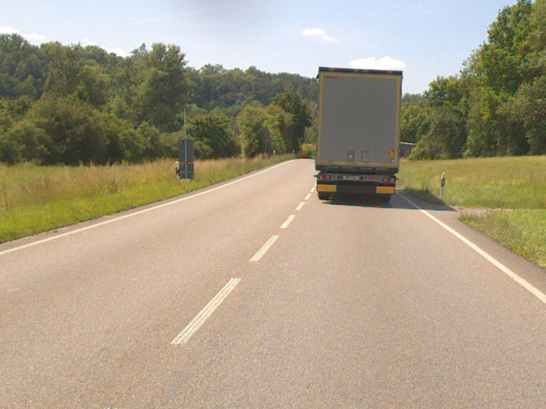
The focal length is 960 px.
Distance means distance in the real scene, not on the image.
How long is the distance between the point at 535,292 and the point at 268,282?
124 inches

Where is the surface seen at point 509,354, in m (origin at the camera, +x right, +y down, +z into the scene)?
(1.86, 1.13, 7.49)

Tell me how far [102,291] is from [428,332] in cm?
398

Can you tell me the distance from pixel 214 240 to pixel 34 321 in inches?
315

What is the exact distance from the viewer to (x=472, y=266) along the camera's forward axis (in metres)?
13.6

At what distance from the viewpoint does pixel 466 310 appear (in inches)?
381

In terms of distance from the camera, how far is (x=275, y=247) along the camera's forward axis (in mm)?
15877

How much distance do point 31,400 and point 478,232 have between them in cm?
1475

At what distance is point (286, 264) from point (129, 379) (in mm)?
6857

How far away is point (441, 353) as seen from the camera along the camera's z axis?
24.8 feet

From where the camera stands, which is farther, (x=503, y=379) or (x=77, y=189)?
(x=77, y=189)

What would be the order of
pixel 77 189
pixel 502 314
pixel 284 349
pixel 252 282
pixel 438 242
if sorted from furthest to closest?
1. pixel 77 189
2. pixel 438 242
3. pixel 252 282
4. pixel 502 314
5. pixel 284 349

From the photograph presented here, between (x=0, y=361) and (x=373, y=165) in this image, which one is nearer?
(x=0, y=361)

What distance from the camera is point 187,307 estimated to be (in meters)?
9.70

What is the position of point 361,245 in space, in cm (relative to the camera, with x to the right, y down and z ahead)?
(150, 67, 1625)

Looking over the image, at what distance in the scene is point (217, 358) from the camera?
24.4ft

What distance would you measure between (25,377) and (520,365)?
3510 mm

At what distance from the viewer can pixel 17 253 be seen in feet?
47.7

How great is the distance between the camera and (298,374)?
22.4 ft

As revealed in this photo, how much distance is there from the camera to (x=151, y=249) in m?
15.2

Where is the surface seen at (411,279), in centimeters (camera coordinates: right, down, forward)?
(175, 90, 1212)

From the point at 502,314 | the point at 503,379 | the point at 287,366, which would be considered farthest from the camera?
the point at 502,314
